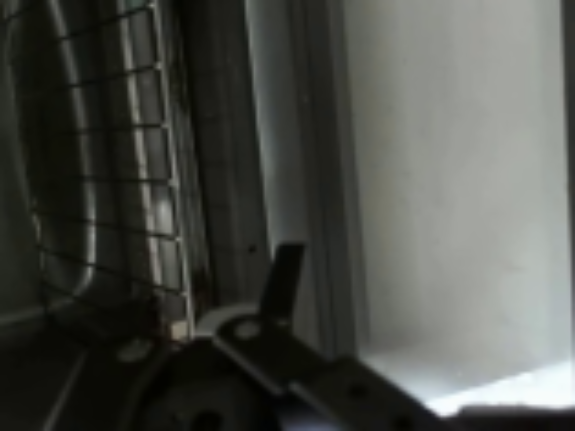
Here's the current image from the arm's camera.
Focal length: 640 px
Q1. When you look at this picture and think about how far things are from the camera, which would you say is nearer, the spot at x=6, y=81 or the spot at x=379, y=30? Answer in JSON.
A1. {"estimate": "spot at x=379, y=30"}

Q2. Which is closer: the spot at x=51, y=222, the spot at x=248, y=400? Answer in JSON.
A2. {"estimate": "spot at x=248, y=400"}

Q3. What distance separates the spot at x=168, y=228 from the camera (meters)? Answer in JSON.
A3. {"estimate_m": 0.382}

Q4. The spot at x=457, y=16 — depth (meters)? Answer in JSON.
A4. {"estimate_m": 0.249}

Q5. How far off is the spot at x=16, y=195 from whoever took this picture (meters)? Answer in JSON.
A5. {"estimate_m": 0.460}

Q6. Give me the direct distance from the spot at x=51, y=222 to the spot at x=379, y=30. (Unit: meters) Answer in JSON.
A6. {"estimate_m": 0.288}

